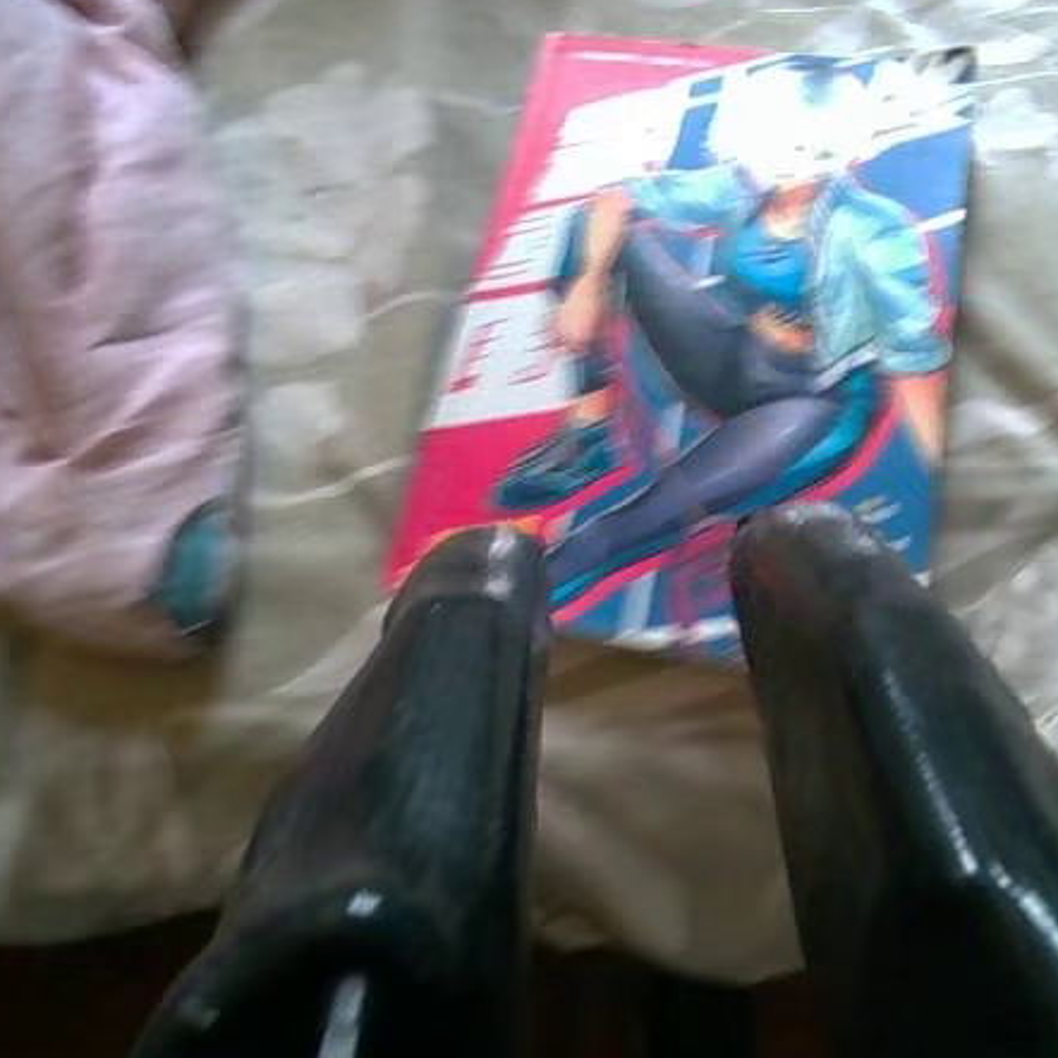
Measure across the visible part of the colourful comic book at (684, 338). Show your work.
Actual size: about 14.4 cm
Edge pixels: (458, 315), (946, 366)
Size in pixels = sqrt((946 - 458)^2 + (366 - 315)^2) = 491 px
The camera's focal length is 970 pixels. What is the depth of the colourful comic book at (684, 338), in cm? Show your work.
Distance = focal length * actual size / size in pixels = 970 * 14.4 / 491 = 28.4 cm
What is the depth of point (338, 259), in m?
0.319
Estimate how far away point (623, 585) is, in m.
0.266
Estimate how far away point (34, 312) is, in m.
0.273
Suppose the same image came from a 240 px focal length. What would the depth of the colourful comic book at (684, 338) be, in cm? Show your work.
Distance = focal length * actual size / size in pixels = 240 * 14.4 / 491 = 7.0 cm
